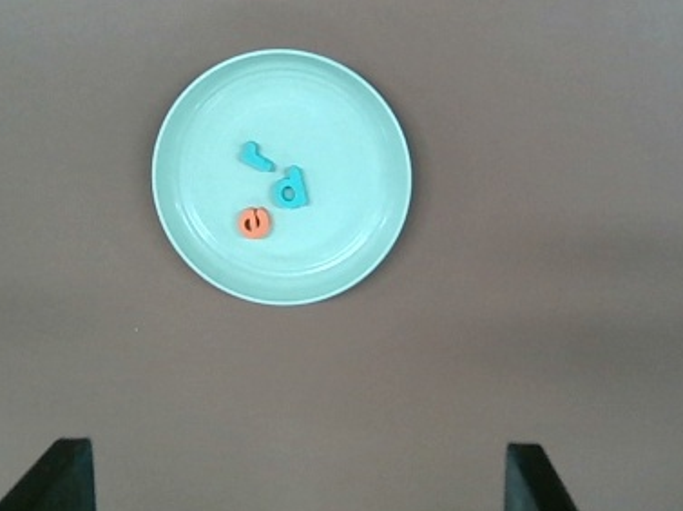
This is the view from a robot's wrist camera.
Query: Identify whether the blue plate at (298,115) is left or right of the gripper in the image.
Result: left
Query: What's the forward offset of the blue plate at (298,115) from the fingertips along the tool axis?
Result: about 395 millimeters
Query: To center the gripper's aim on the blue plate at (298,115), which vertical direction in the camera picture?
Result: up
